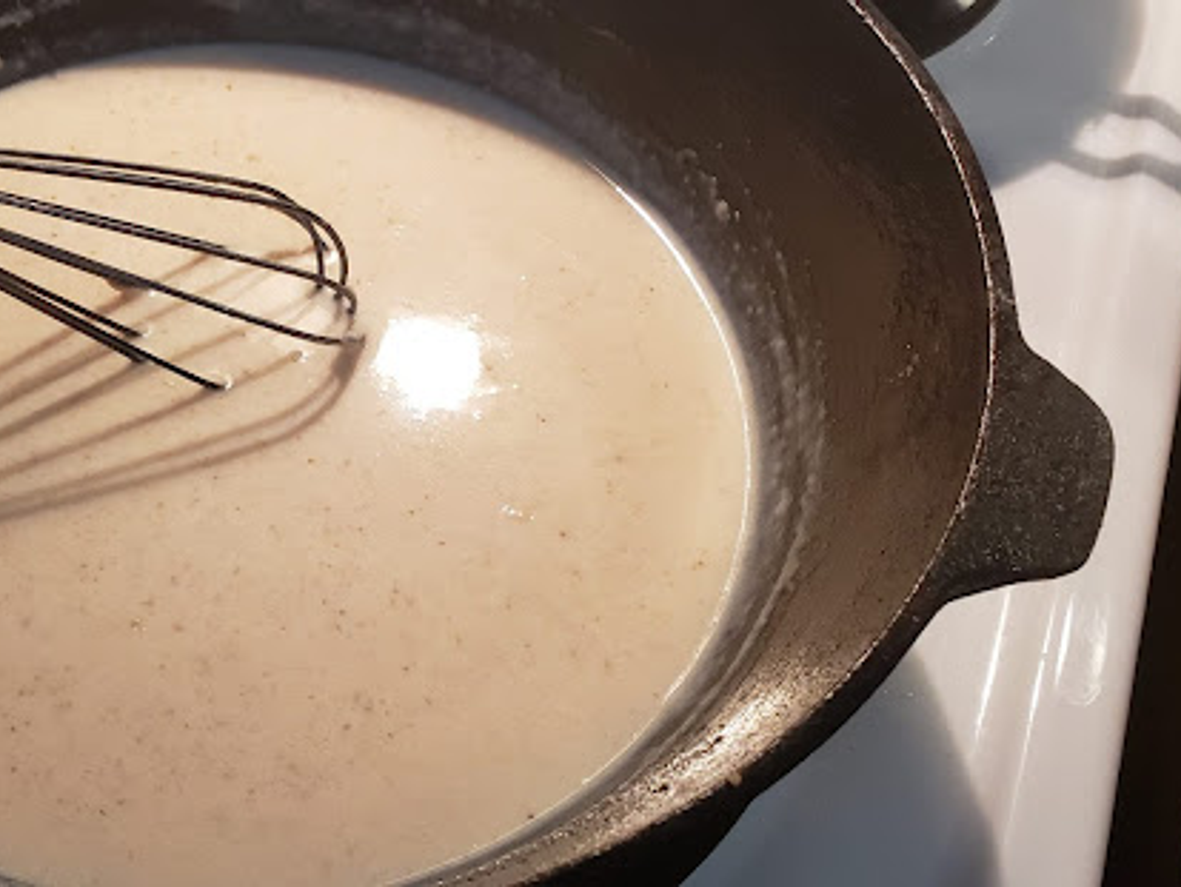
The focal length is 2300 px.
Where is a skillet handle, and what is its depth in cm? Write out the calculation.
Position in the image: (1028, 483)
Edges: (994, 586), (1062, 375)
Span in pixels = sqrt((1062 - 994)^2 + (586 - 375)^2) = 222 px
Actual span ≈ 3.8 cm
Distance = focal length * actual span / span in pixels = 2300 * 3.8 / 222 = 39.4 cm
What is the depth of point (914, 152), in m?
0.440
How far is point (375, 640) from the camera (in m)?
0.473
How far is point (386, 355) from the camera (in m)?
0.517
